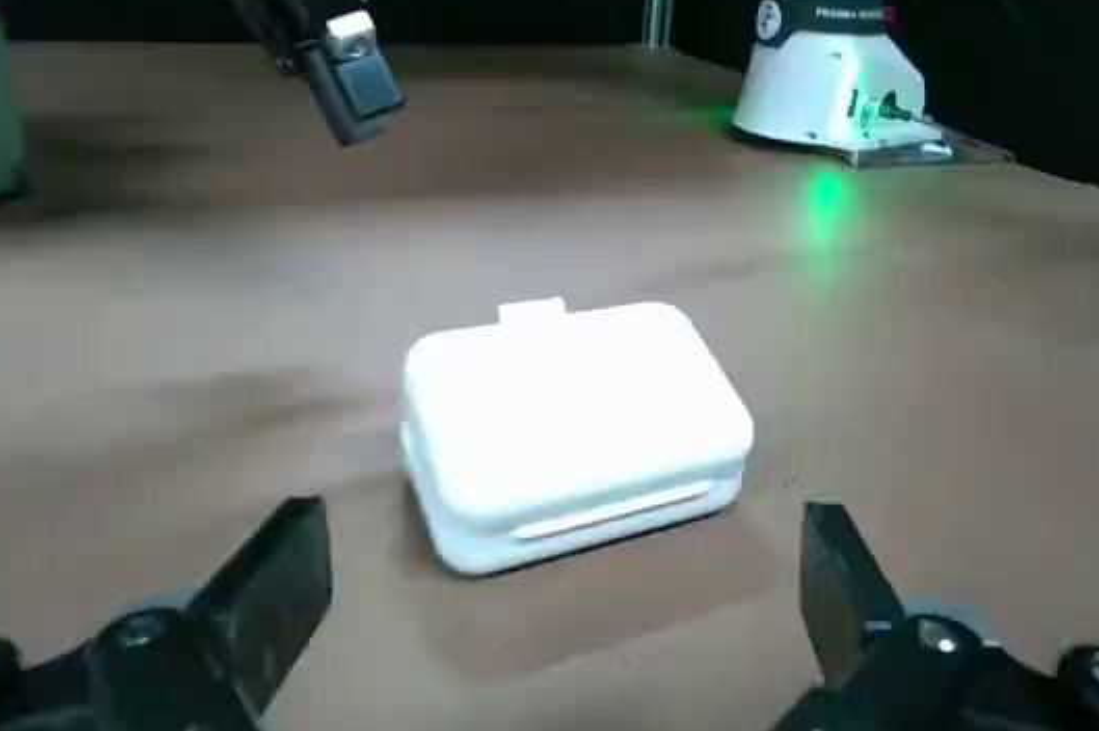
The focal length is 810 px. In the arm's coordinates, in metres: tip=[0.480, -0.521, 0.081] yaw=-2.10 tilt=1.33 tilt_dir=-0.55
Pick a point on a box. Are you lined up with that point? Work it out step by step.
Box: pixel (572, 430)
Where the gripper would land if it went straight down: below the picture
Offset right in the picture ≈ -0.004 m
Offset up in the picture ≈ 0.086 m
Picture right, in the arm's axes = (cos(yaw), sin(yaw)) = (cos(-2.10), sin(-2.10)) = (-0.505, -0.863)
Picture up, in the arm's axes = (-sin(yaw), cos(yaw)) = (0.863, -0.505)
Move = offset right * picture right + offset up * picture up = -0.004 * (-0.505, -0.863) + 0.086 * (0.863, -0.505) = (0.076, -0.040) m
Goal = tip + move = (0.480, -0.521) + (0.076, -0.040) = (0.556, -0.561) m
Length of the move = sqrt(0.076^2 + (-0.040)^2) = 0.086 m
Lined up (within 0.02 m)? 0.086 >= 0.02, so no
